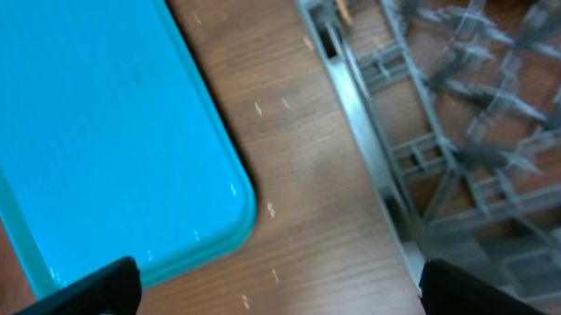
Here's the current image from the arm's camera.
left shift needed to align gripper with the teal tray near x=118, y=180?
Yes

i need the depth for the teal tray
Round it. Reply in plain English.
0.31 meters.

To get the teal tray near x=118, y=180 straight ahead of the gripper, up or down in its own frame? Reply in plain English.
Go down.

